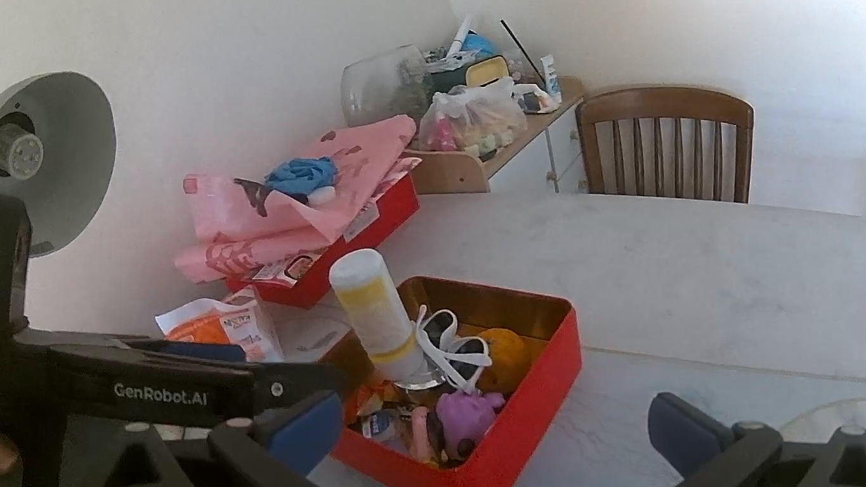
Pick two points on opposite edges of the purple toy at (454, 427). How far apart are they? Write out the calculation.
Real span ≈ 5.0 cm
Endpoints: (437, 451), (478, 395)
Apparent span = √((478 - 437)² + (451 - 395)²) = 69 px
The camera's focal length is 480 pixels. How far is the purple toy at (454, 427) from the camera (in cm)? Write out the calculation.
Distance = focal length · real span / apparent span = 480 · 5.0 / 69 = 34.8 cm
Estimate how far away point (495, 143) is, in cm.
84.4
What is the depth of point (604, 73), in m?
1.138
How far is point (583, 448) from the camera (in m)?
0.333
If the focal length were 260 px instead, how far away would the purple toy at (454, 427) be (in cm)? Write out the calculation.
Distance = focal length · real span / apparent span = 260 · 5.0 / 69 = 18.8 cm
